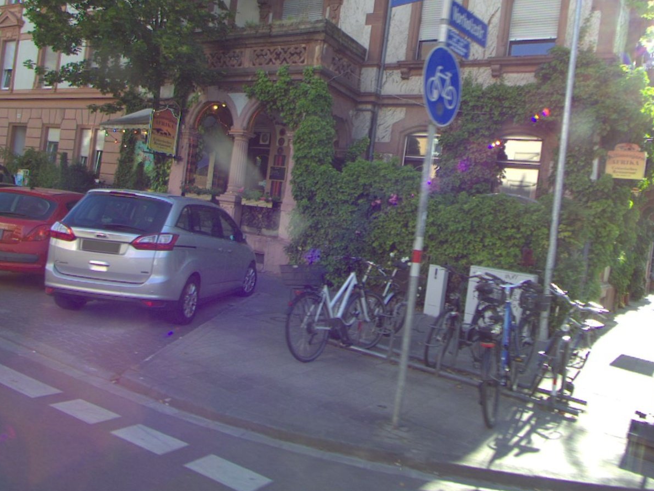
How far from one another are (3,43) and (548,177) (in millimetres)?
23858

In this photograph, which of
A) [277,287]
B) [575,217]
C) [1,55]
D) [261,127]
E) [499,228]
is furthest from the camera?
[1,55]

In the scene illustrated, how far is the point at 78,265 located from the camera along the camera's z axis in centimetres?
671

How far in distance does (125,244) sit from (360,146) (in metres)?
8.06

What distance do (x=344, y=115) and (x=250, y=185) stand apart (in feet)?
14.6

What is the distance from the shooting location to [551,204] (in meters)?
9.37

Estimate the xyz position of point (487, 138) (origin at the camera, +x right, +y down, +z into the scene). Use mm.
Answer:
(3585, -2296, 11920)

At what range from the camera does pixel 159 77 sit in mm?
12623

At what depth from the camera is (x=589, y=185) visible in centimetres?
1060

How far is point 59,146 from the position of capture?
21358 millimetres

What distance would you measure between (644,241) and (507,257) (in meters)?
16.1

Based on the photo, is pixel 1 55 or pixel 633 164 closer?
pixel 633 164

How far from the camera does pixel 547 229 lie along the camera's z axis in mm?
9243

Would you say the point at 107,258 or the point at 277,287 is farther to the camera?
the point at 277,287

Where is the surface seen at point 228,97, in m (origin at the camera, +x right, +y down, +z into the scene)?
(-2.48, -3.62, 13.87)

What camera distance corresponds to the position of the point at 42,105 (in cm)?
2222

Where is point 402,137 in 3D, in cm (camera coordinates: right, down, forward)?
(188, -260, 1344)

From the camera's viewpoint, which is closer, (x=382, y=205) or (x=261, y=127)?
(x=382, y=205)

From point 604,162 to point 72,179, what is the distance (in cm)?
1562

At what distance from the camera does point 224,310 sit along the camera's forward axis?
8.77 meters

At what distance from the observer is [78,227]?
22.1 feet

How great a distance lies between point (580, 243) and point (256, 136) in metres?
9.99

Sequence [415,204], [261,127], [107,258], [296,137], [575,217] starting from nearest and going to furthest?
[107,258] → [575,217] → [415,204] → [296,137] → [261,127]
